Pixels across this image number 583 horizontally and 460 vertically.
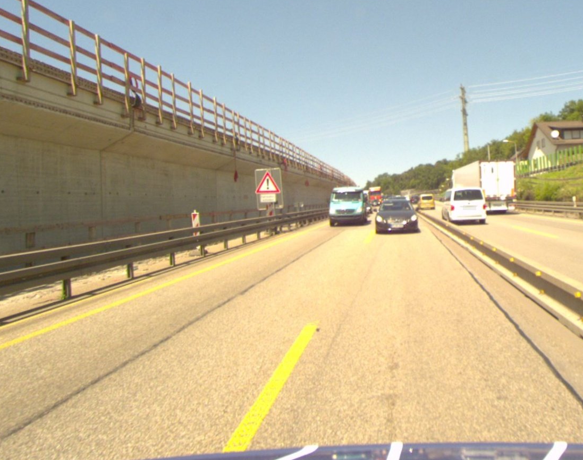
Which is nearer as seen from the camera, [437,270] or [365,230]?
[437,270]

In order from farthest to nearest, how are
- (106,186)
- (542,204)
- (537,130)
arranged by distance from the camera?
(537,130), (542,204), (106,186)

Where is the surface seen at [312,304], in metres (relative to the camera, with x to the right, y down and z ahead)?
(0.43, 1.18, 7.92)

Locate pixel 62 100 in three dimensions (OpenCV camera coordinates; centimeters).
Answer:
(-552, -333, 1365)

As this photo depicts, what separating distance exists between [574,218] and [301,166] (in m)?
23.8

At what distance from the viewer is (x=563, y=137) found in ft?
206

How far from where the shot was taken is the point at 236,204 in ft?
96.0

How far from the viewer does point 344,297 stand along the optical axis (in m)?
8.30

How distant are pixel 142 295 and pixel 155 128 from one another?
959 cm

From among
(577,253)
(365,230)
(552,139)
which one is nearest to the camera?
(577,253)

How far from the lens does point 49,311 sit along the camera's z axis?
919 cm

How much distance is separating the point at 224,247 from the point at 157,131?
4741 mm

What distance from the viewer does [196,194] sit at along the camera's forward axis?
24052 mm

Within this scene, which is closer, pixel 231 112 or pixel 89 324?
pixel 89 324

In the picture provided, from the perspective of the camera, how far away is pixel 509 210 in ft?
101

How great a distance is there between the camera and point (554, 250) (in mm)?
12476

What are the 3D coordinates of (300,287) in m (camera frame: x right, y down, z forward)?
(0.29, 1.09, 9.49)

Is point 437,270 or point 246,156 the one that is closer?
point 437,270

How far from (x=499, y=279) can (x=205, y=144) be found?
654 inches

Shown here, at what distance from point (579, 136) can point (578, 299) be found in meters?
70.3

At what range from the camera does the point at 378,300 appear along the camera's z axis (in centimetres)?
784

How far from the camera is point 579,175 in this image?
33.4 meters

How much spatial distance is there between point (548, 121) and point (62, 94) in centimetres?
7152
